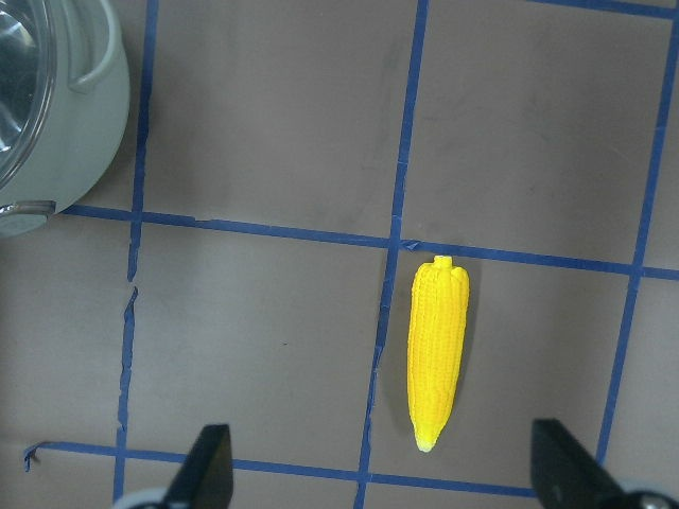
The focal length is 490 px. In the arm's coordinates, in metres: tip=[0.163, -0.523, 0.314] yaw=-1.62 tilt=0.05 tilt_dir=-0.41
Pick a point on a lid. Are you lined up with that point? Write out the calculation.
Lid: at (27, 42)
Where the gripper would land: (351, 299)
Error right in the image: about -0.259 m
Error up in the image: about 0.226 m
Image right, in the arm's axes = (cos(yaw), sin(yaw)) = (cos(-1.62), sin(-1.62)) = (-0.049, -0.999)
Image up, in the arm's axes = (-sin(yaw), cos(yaw)) = (0.999, -0.049)
Move = error right * image right + error up * image up = -0.259 * (-0.049, -0.999) + 0.226 * (0.999, -0.049) = (0.238, 0.248) m
Goal = tip + move = (0.163, -0.523) + (0.238, 0.248) = (0.401, -0.275) m
Length of the move = sqrt(0.238^2 + 0.248^2) = 0.344 m
Lined up (within 0.02 m)? 0.344 >= 0.02, so no
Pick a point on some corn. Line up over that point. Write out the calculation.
Corn: at (441, 283)
Where the gripper would land: (351, 299)
Error right in the image: about 0.078 m
Error up in the image: about 0.019 m
Image right, in the arm's axes = (cos(yaw), sin(yaw)) = (cos(-1.62), sin(-1.62)) = (-0.049, -0.999)
Image up, in the arm's axes = (-sin(yaw), cos(yaw)) = (0.999, -0.049)
Move = error right * image right + error up * image up = 0.078 * (-0.049, -0.999) + 0.019 * (0.999, -0.049) = (0.015, -0.079) m
Goal = tip + move = (0.163, -0.523) + (0.015, -0.079) = (0.178, -0.602) m
Length of the move = sqrt(0.015^2 + (-0.079)^2) = 0.080 m
Lined up before moving (within 0.02 m)? 0.080 >= 0.02, so no
